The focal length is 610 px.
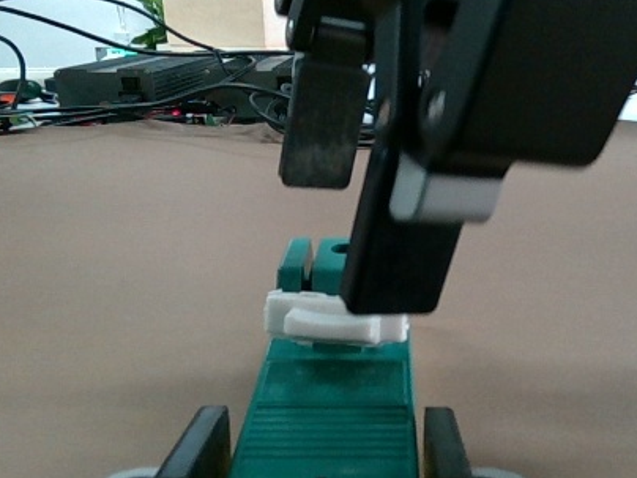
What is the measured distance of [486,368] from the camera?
8.63 inches

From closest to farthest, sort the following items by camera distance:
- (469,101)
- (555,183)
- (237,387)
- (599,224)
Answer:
(469,101) → (237,387) → (599,224) → (555,183)

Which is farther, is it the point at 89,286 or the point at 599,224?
the point at 599,224

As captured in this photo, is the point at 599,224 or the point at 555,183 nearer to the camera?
the point at 599,224

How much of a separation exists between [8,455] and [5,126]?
0.550 meters

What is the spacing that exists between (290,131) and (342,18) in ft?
0.133

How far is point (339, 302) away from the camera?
161 millimetres

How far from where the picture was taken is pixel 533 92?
0.098m

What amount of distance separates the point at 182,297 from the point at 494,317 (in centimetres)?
14.1

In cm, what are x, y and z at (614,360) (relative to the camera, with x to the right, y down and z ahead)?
(11.0, 4.5, 21.8)

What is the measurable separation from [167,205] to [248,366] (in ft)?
0.688

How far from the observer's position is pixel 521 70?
0.096m

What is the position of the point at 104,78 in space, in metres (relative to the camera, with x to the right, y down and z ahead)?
(-0.240, -0.182, 0.713)

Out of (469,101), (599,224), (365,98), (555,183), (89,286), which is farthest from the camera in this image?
(555,183)

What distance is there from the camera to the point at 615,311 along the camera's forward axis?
0.825 ft

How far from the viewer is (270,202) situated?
0.412 m

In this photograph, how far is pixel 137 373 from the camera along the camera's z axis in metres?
0.231

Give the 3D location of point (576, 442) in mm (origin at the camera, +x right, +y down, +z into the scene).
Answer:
(79, 62, 180)

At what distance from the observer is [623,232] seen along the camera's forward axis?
332 millimetres

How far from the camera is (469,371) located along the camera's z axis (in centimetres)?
21.9

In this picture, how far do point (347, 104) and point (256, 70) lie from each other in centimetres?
51.0

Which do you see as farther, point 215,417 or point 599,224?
point 599,224

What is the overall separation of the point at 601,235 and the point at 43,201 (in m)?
0.365
